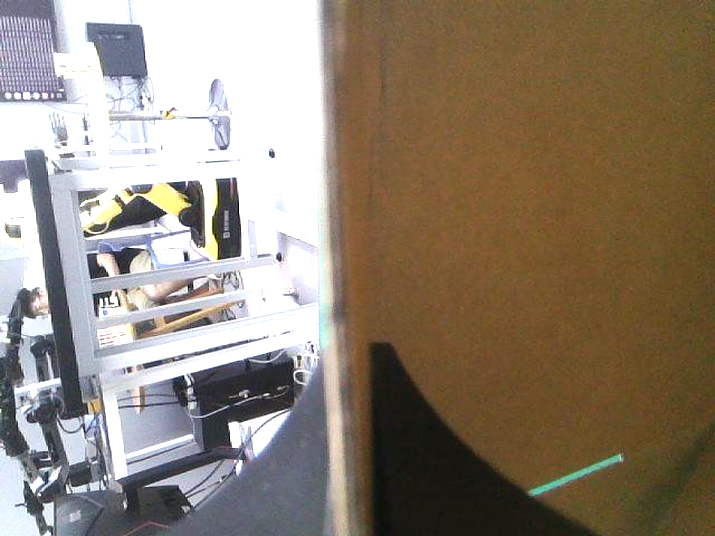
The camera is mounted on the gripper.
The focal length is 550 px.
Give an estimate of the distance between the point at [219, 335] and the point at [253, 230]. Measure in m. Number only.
1.02

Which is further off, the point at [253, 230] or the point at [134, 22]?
point at [134, 22]

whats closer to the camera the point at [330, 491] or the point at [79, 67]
point at [330, 491]

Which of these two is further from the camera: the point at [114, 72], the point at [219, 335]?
point at [114, 72]

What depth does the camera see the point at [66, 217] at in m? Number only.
2.37

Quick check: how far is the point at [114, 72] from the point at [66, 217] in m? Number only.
3.16

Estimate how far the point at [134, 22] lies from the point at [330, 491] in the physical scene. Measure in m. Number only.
5.86

